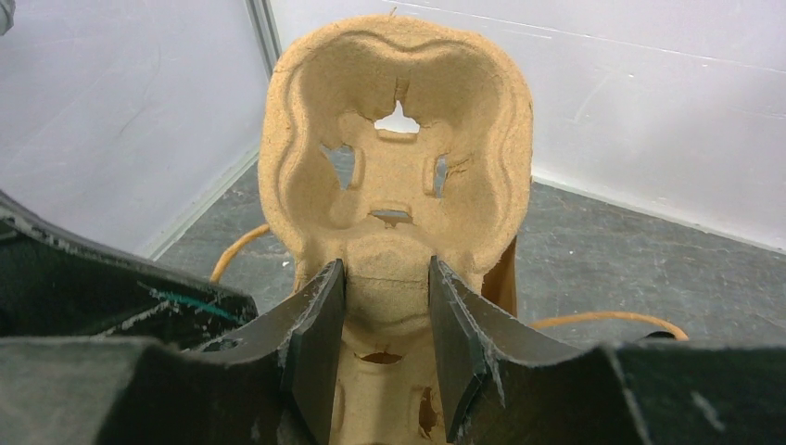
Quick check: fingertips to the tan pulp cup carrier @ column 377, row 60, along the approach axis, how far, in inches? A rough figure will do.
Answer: Around 3 in forward.
